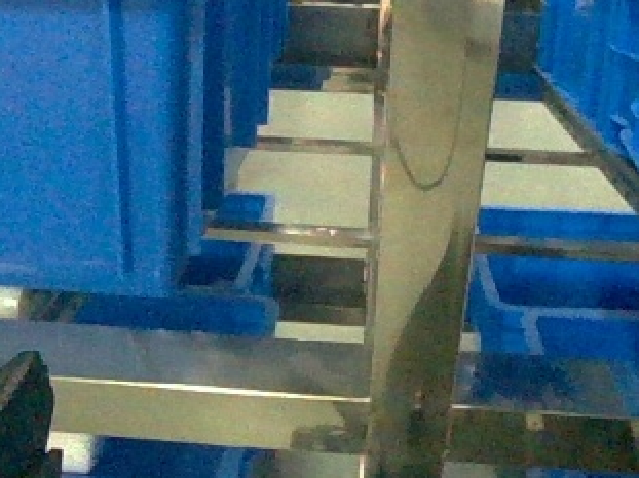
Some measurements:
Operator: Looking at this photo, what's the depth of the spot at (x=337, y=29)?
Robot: Approx. 1070 millimeters.
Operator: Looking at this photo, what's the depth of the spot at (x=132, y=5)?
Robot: Approx. 388 millimeters.
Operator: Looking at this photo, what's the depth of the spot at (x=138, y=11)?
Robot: Approx. 389 millimeters.
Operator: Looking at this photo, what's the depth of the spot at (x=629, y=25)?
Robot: Approx. 677 millimeters.
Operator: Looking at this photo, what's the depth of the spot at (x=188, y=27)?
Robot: Approx. 416 millimeters.
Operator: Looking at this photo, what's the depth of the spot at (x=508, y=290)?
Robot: Approx. 1086 millimeters.
